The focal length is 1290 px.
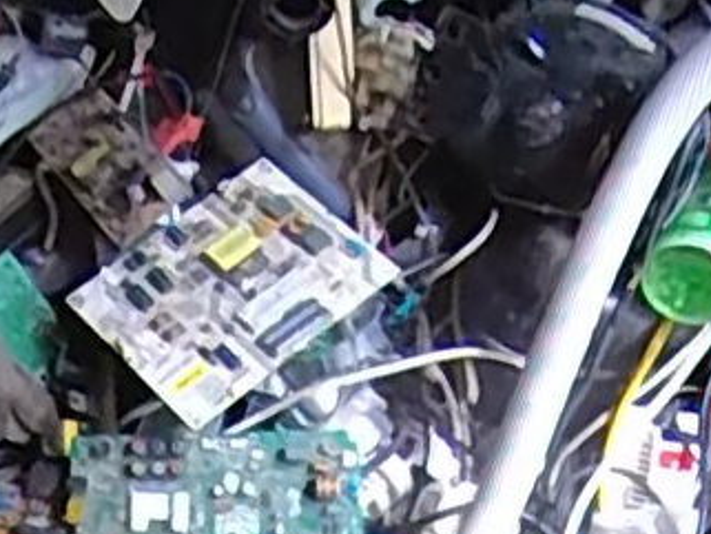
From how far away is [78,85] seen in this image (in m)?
1.024

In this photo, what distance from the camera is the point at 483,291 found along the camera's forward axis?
1044 millimetres

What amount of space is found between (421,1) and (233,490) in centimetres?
42.2

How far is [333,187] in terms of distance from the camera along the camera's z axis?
1074 millimetres

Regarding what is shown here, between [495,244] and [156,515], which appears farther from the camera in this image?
[495,244]

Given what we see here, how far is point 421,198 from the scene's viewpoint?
3.557ft

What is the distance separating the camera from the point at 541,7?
40.96 inches

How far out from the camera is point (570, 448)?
3.352ft

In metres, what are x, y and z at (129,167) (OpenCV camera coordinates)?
(-0.172, -0.076, 0.975)

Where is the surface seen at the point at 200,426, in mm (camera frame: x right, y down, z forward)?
(-109, 112, 899)

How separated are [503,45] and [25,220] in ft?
1.346

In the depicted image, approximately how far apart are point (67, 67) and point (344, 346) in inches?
12.40

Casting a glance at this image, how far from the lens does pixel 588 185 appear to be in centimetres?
98.1

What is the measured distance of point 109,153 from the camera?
987mm

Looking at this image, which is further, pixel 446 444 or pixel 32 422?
pixel 446 444

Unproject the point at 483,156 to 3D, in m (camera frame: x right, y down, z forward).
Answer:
(0.098, -0.085, 1.011)

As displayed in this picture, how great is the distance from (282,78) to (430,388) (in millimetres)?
281

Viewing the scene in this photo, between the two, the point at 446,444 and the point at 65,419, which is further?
the point at 446,444

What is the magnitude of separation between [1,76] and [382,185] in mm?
332

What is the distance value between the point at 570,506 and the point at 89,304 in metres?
0.399

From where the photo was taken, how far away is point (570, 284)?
0.975 metres
